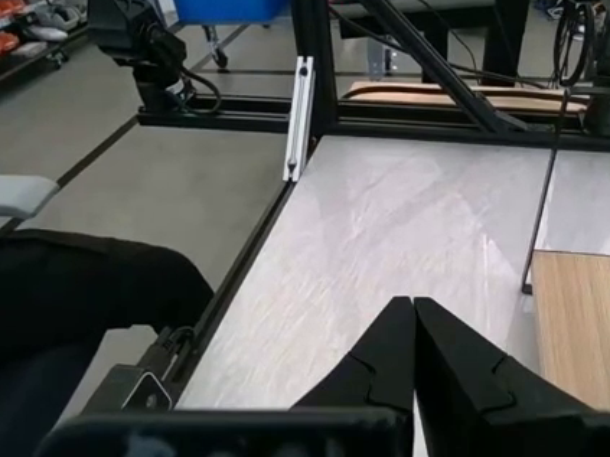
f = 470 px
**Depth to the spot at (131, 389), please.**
31 centimeters.

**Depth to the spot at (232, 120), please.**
68 centimeters.

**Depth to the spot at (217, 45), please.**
323 centimeters.

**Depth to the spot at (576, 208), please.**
46 centimeters.

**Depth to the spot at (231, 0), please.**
250 centimeters.

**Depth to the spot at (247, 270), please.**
46 centimeters.

